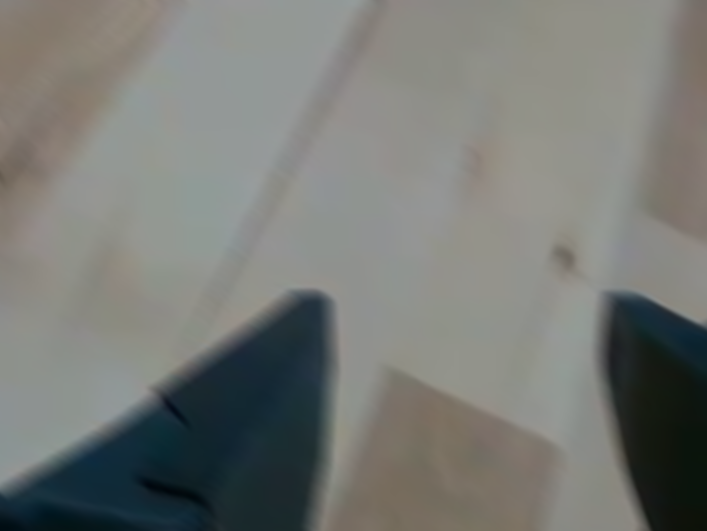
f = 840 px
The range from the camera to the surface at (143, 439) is 70 mm.
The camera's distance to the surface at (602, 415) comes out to 207 mm.
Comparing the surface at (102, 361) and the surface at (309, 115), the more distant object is the surface at (309, 115).
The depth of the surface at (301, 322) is 96 mm.
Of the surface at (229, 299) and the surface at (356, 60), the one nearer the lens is the surface at (229, 299).
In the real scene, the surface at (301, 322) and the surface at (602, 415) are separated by 133 mm, point to point.
